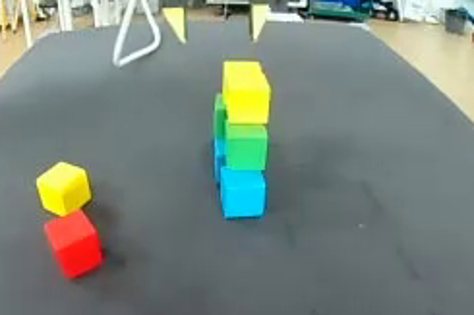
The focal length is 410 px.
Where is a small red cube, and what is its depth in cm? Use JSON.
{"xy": [70, 234], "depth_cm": 25.4}
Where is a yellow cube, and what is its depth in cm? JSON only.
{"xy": [66, 184], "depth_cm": 29.8}
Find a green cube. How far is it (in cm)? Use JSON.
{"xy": [246, 142], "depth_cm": 29.5}
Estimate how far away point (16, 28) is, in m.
3.80
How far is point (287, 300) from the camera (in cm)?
25.5
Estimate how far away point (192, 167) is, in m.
0.37
